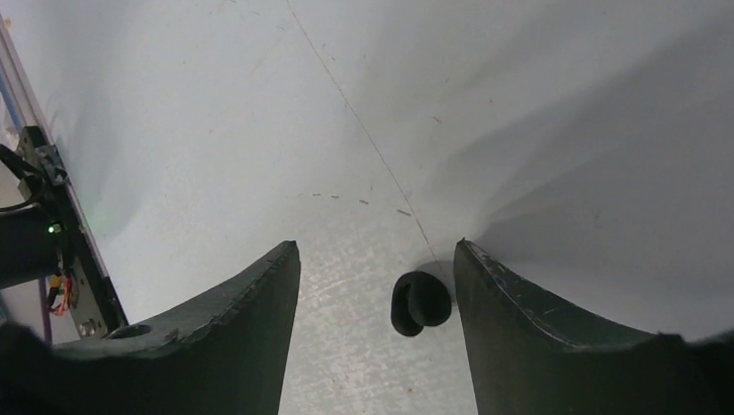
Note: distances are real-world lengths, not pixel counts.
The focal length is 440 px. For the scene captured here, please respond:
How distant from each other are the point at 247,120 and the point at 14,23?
325mm

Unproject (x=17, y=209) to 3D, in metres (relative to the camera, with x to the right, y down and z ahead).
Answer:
(-0.293, 0.002, 0.369)

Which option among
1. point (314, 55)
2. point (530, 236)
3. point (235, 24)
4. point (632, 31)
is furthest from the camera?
point (235, 24)

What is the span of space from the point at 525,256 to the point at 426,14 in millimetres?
84

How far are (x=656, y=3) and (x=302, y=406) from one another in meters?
0.230

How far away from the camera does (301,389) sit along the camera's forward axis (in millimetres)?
231

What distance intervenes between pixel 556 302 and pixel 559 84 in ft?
0.207

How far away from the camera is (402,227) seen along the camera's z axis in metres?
0.165

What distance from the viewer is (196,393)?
6.6cm

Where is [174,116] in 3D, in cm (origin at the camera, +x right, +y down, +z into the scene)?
(-11.0, -5.2, 24.9)

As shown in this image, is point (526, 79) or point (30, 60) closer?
point (526, 79)

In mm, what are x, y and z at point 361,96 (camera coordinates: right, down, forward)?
(-2, -42, 163)

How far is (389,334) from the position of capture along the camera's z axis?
182mm

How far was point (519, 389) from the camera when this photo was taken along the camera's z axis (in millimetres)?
81

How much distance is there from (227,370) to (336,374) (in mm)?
142

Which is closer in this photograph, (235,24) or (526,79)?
(526,79)

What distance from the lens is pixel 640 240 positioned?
115 millimetres

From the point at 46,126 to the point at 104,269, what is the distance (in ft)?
0.459

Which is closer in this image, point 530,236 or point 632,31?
point 632,31

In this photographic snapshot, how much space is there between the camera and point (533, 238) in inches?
5.27

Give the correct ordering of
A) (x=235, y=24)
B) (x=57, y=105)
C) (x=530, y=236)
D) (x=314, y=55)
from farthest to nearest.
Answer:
(x=57, y=105), (x=235, y=24), (x=314, y=55), (x=530, y=236)

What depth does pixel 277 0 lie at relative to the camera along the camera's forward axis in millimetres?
179

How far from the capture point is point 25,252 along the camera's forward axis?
361mm
